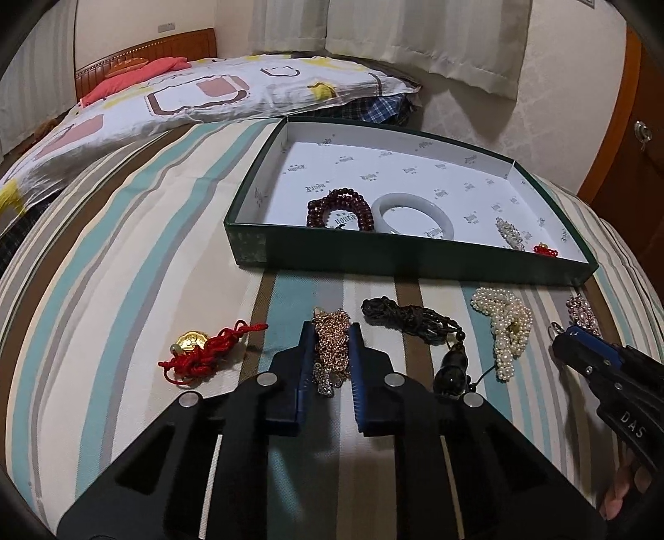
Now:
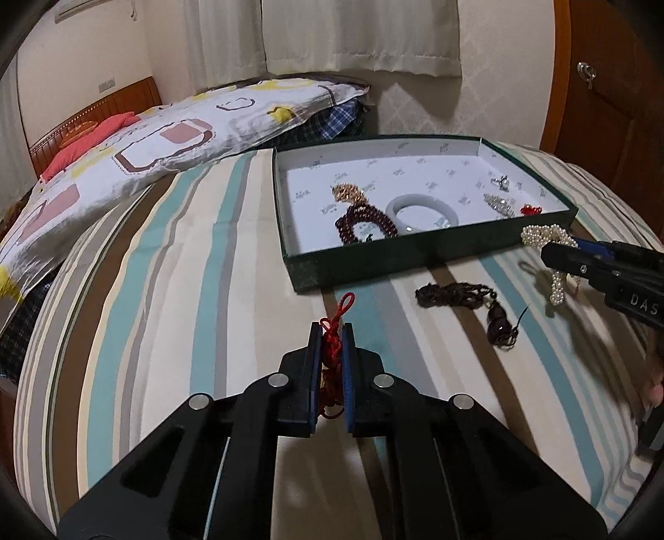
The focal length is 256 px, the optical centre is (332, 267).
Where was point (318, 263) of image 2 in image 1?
[262, 239]
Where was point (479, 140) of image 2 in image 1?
[512, 163]
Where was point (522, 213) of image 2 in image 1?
[534, 250]
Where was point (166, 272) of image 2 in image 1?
[139, 214]
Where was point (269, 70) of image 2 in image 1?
[326, 48]
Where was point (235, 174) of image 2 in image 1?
[244, 135]
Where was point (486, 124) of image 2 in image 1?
[529, 155]
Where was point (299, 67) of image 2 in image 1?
[355, 51]
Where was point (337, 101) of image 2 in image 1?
[384, 92]
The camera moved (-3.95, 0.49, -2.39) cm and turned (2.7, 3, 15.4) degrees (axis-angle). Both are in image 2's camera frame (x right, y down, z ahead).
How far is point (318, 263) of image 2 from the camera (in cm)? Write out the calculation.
Same point in image 1: (262, 239)
Lens distortion: small
Corrected for the turn = (262, 239) rotated by (-2.7, -3, -15.4) degrees = (244, 272)
Disparity in x = 244 − 318 = -74 px
Pixels from centre = 244 − 332 = -88 px
Depth = (focal length × move right − pixels from centre × move ahead) ÷ disparity = (256 × (-3.95) − (-88) × (-2.39)) ÷ (-74) = (-1011.2 − 210.32) ÷ (-74) = -1221.52 ÷ (-74) = 16.5 cm
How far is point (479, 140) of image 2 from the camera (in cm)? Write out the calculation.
Same point in image 1: (512, 163)
Lens distortion: too large to triangulate
Depth by eye ≈ 32.7 cm
